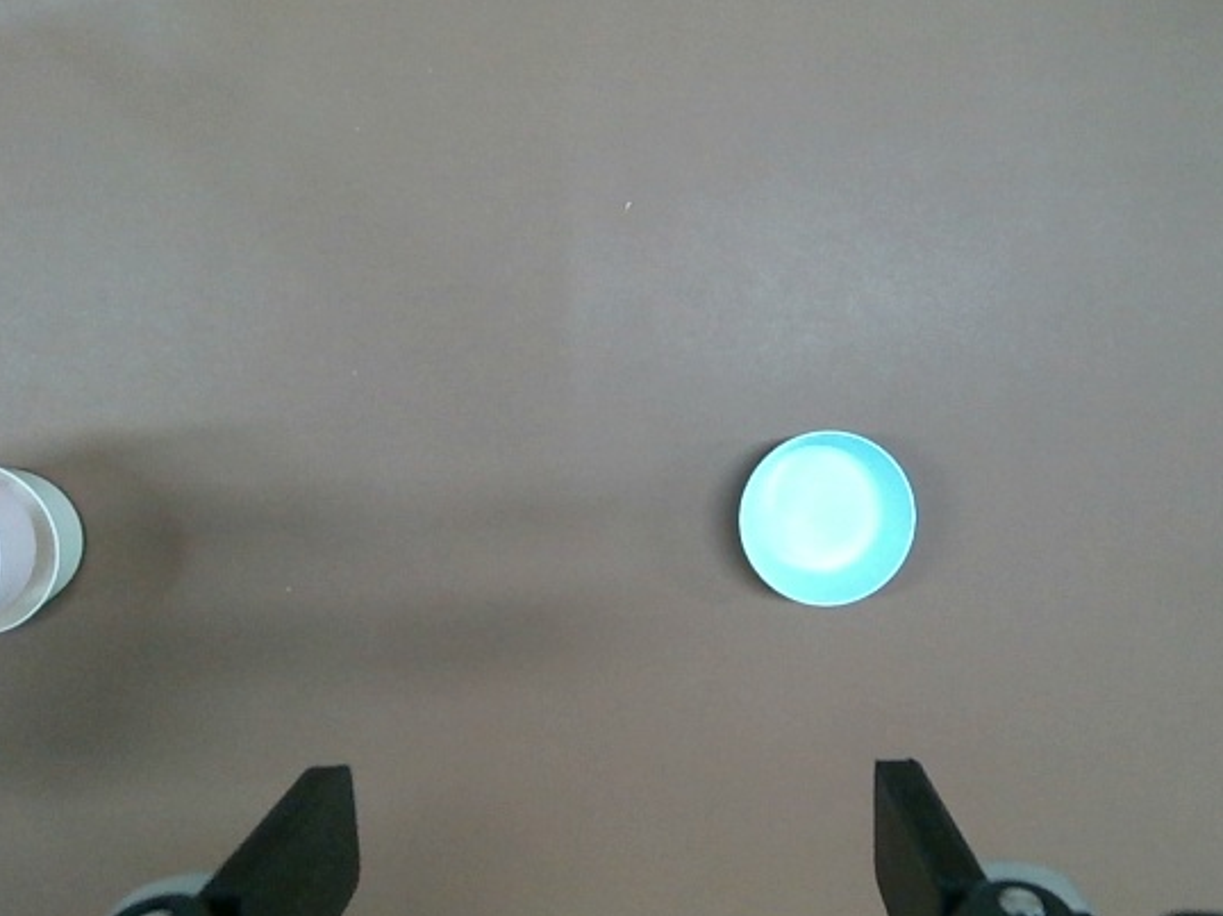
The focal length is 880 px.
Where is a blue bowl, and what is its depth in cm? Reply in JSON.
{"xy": [828, 510], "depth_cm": 63.6}
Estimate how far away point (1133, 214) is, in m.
0.620
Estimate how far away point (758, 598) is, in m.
0.649
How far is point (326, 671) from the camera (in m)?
0.654
